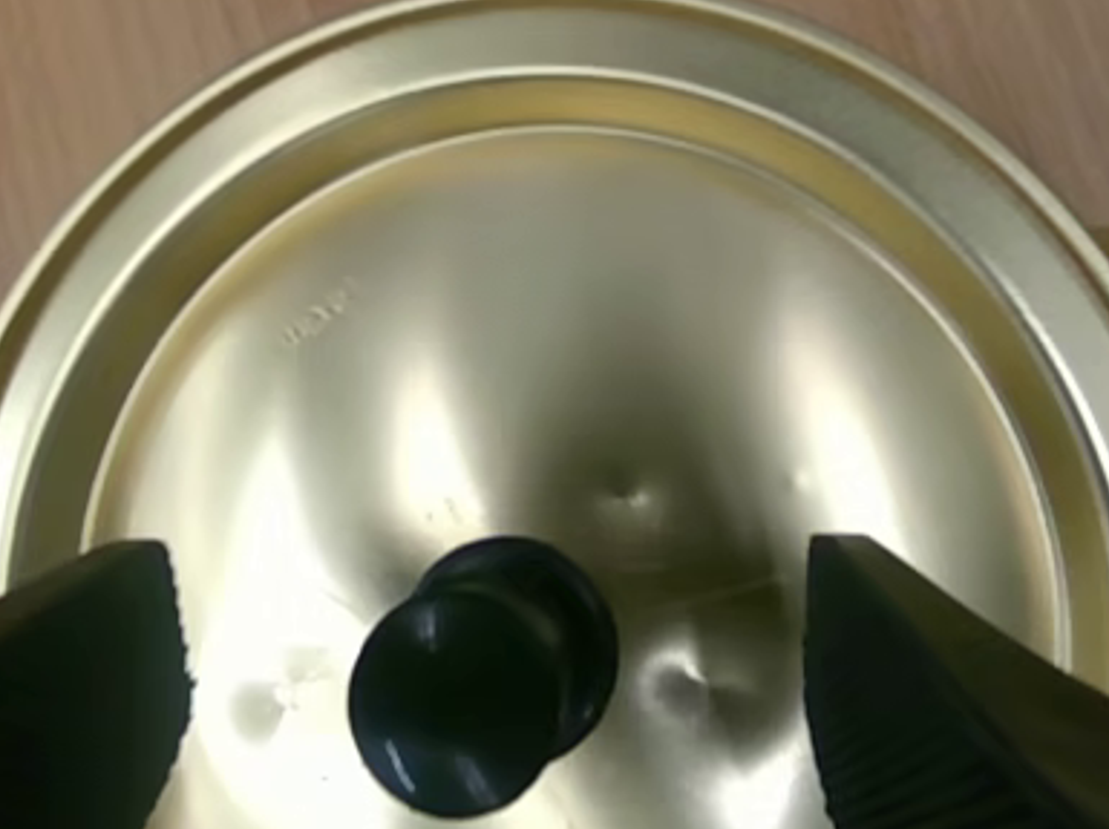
If your eyes travel up the frame, which of the lid at <623, 274> or the black knob at <488, 672> is the final one they meet? The lid
Scanning the photo from top to bottom, do you reach the lid at <623, 274> after the black knob at <488, 672>? No
